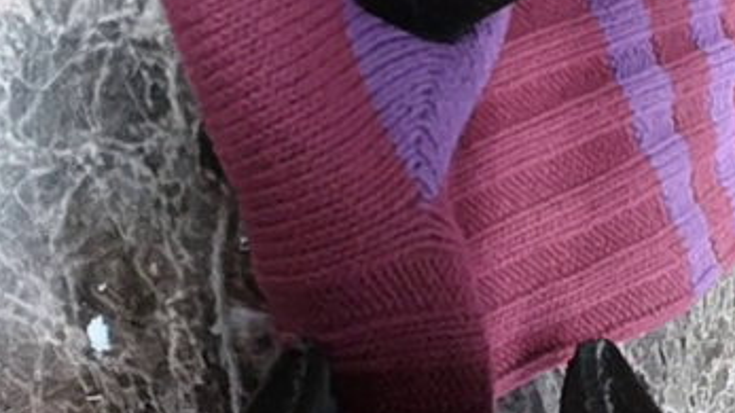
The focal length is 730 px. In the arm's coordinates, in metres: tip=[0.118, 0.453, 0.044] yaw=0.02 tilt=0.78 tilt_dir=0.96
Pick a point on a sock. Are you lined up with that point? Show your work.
Sock: at (422, 159)
Where the gripper would land if it went straight down: (422, 362)
Offset right in the picture ≈ 0.001 m
Offset up in the picture ≈ 0.025 m
Picture right, in the arm's axes = (cos(yaw), sin(yaw)) = (cos(0.02), sin(0.02)) = (1.000, 0.020)
Picture up, in the arm's axes = (-sin(yaw), cos(yaw)) = (-0.020, 1.000)
Move = offset right * picture right + offset up * picture up = 0.001 * (1.000, 0.020) + 0.025 * (-0.020, 1.000) = (0.001, 0.025) m
Goal = tip + move = (0.118, 0.453) + (0.001, 0.025) = (0.119, 0.478) m
Distance to move = sqrt(0.001^2 + 0.025^2) = 0.025 m
Lined up (within 0.02 m)? 0.025 >= 0.02, so no
